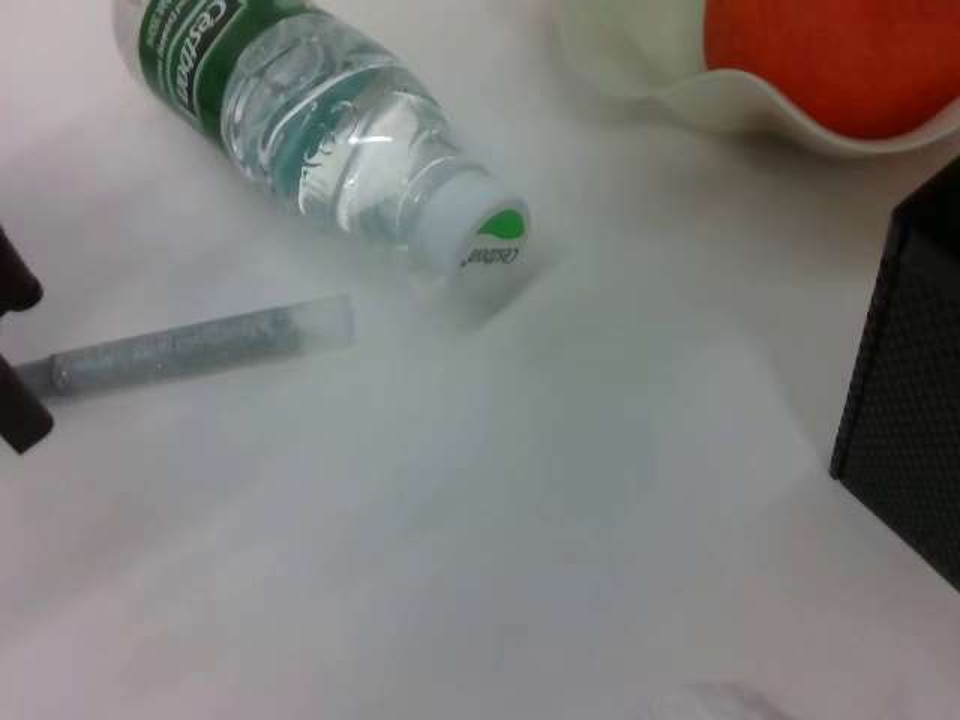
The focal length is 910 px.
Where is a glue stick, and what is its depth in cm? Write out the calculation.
Position in the image: (195, 347)
Endpoints: (181, 325), (191, 377)
Span in the image = √((191 − 181)² + (377 − 325)²) = 53 px
Real span ≈ 1.8 cm
Depth = focal length × real span ÷ span in the image = 910 × 1.8 ÷ 53 = 30.9 cm
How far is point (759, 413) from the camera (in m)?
0.250
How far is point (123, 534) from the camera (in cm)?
27.4
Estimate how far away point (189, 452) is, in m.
0.283
